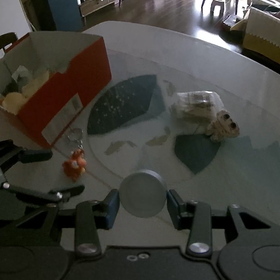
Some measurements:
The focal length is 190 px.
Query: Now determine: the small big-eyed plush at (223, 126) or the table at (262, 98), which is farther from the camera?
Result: the table
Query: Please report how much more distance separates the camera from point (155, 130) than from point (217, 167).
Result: 43 millimeters
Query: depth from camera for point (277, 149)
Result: 280 millimeters
